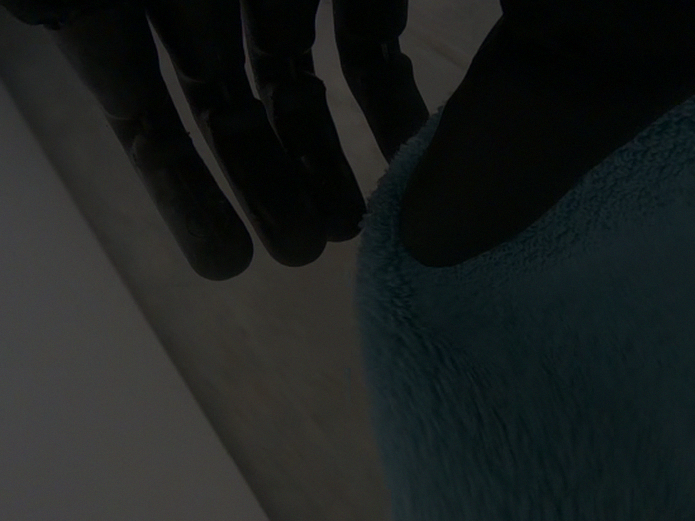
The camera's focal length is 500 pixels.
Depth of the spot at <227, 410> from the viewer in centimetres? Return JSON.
{"estimate_cm": 62.8}
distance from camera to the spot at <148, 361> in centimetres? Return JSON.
{"estimate_cm": 69.9}
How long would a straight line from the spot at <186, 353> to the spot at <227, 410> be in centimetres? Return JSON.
{"estimate_cm": 10.8}
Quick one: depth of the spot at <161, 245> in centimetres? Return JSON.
{"estimate_cm": 76.4}
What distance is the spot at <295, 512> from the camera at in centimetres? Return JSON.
{"estimate_cm": 55.1}
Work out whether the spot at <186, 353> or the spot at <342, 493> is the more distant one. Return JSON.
{"estimate": "spot at <186, 353>"}
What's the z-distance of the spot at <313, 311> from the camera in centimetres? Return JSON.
{"estimate_cm": 62.2}
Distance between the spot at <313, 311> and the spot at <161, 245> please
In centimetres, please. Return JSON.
{"estimate_cm": 29.4}
